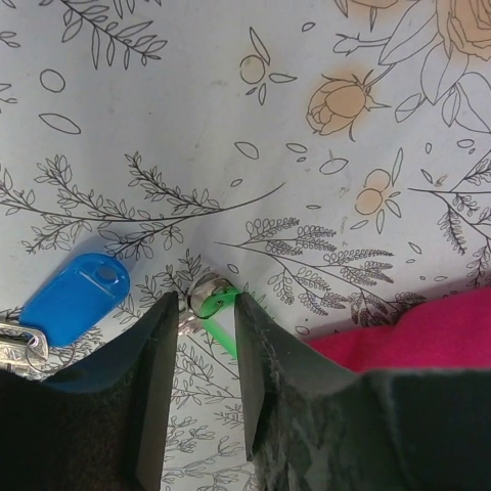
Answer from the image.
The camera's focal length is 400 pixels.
**Where is the blue key at x=79, y=297 left-right relative to the gripper fingers, and how far? No need to be exact.**
44 mm left

**need to line the fingers up with the red cloth at x=477, y=327, which way, left or right?**
right

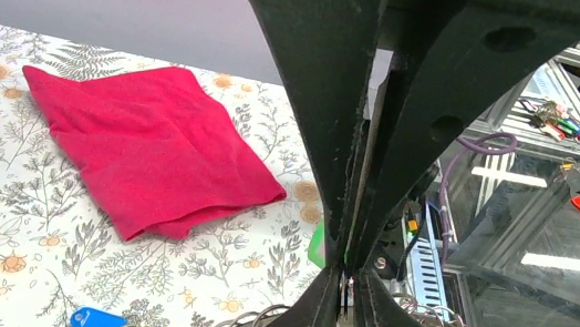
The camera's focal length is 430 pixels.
**Where is the blue key at x=91, y=322 left-right relative to the gripper fingers, and how far? No need to be exact.**
233 mm left

**need to line the fingers up with the red cloth at x=165, y=162, which way, left or right?**
left

